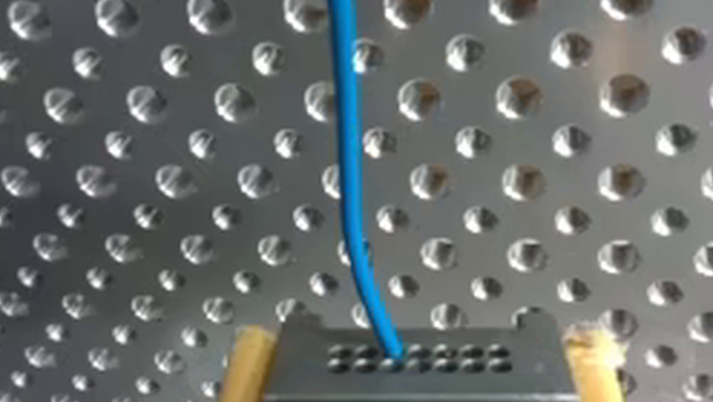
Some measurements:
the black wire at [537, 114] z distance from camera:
black wire not found
